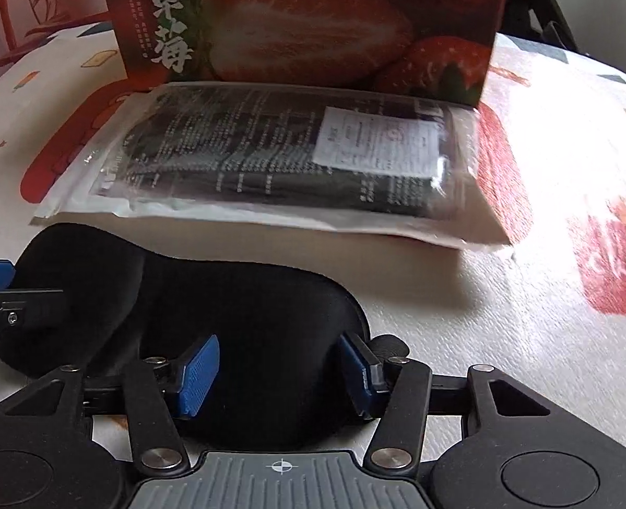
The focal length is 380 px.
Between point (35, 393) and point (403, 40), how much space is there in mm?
279

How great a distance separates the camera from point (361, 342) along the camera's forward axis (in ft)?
0.42

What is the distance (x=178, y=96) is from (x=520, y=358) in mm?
286

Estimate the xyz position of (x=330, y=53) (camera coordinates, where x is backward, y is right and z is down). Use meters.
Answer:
(-0.258, 0.015, -0.146)

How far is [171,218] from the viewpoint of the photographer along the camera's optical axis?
0.718 ft

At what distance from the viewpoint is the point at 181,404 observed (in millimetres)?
84

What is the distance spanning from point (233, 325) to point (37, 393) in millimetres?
87

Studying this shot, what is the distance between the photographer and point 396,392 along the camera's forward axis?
8.2cm

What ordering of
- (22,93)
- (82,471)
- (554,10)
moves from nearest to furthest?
(82,471) < (22,93) < (554,10)

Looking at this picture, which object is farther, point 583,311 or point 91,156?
point 91,156

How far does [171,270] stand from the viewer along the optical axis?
0.548 ft

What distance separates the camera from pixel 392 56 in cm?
25.1

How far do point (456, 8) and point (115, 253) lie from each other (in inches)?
10.05

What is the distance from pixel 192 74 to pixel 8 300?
0.24 meters

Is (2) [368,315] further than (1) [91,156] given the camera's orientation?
No

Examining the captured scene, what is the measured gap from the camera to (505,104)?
307 millimetres

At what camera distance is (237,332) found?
0.15 m

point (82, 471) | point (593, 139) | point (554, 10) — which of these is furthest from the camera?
point (554, 10)

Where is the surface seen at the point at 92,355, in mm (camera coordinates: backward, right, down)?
(-141, -92, 43)

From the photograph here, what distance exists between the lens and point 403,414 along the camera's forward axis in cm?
7.3

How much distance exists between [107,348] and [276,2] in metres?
0.24

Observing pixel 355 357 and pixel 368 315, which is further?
pixel 368 315

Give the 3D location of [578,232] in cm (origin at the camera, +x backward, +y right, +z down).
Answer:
(-21.6, 17.8, -1.4)
